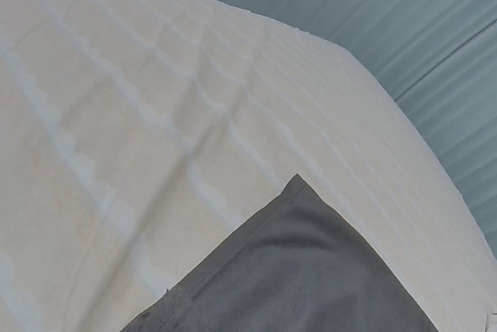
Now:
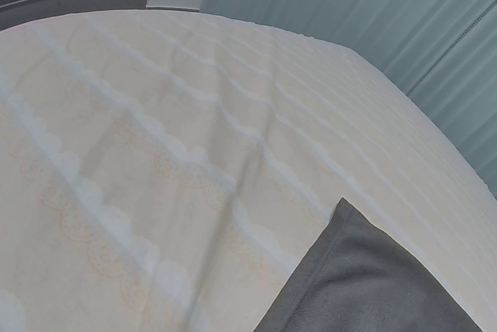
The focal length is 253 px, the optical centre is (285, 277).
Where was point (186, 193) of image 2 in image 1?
[148, 150]
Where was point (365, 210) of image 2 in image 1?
[319, 189]
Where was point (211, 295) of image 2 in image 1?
[155, 236]
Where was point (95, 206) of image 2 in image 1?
[67, 151]
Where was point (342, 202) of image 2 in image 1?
[296, 177]
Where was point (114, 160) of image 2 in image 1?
[90, 116]
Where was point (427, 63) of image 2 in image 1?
[419, 71]
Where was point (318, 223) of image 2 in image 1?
[269, 192]
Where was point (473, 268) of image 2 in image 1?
[430, 263]
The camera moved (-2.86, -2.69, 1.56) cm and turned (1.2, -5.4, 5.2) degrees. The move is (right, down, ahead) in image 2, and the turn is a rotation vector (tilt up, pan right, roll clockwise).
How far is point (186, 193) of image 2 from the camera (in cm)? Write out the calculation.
Match in image 1: (148, 150)
Lens distortion: too large to triangulate
Depth by eye ~ 16.1 cm
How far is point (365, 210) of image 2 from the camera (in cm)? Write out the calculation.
Match in image 1: (319, 189)
Lens distortion: small
Without the rotation = (319, 189) rotated by (-1.2, 5.4, -5.2) degrees = (335, 190)
Parallax in x = 335 - 365 = -30 px
Pixels from centre = 335 - 285 = 50 px
Depth = (focal length * move right - pixels from centre * move ahead) / parallax = (253 * (-2.86) - 50 * 1.56) / (-30) = (-723.58 - 78) / (-30) = -801.58 / (-30) = 26.7 cm
